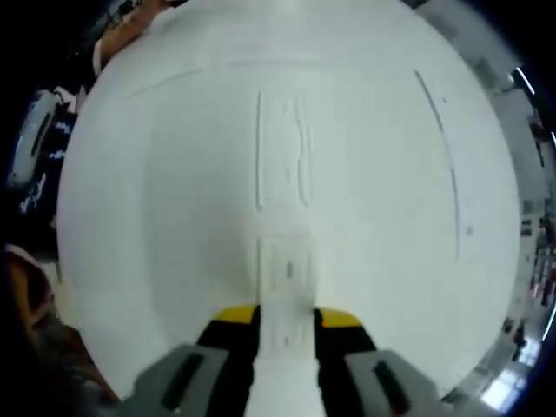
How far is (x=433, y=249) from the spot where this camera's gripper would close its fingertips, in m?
0.13

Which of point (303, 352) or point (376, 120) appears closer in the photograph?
point (303, 352)

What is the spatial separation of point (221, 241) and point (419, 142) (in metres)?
0.20

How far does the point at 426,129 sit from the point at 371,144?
0.299 feet

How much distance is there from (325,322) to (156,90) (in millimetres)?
240

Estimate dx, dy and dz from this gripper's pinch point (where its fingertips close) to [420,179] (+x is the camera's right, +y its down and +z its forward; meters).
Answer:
(0.112, -0.093, 0.001)

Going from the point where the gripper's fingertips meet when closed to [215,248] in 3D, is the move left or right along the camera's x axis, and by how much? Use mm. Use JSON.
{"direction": "left", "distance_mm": 57}

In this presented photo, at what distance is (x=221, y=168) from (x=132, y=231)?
0.09 metres

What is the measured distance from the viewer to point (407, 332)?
124 mm

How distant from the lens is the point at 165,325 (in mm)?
109

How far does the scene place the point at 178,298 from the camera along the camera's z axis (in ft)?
0.36

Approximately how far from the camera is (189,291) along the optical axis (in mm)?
112

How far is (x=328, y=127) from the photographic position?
0.12 m

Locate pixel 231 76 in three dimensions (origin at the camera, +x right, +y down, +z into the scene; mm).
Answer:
(-47, -129, 119)

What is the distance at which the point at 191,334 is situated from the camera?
0.362 ft

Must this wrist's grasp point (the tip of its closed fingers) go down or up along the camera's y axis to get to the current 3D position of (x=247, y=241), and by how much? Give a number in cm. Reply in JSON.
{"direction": "up", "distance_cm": 4.2}

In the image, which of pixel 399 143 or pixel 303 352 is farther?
pixel 399 143

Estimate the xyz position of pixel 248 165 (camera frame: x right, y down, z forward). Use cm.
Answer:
(-2.4, -3.8, 11.8)

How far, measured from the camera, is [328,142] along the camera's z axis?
0.401 feet

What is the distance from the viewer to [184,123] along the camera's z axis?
0.378 feet

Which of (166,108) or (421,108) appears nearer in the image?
(166,108)

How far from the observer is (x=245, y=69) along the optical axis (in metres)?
0.12

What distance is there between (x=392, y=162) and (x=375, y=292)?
0.10m

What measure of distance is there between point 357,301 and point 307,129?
0.436ft

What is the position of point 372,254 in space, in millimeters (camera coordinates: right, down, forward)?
(65, 24, 122)
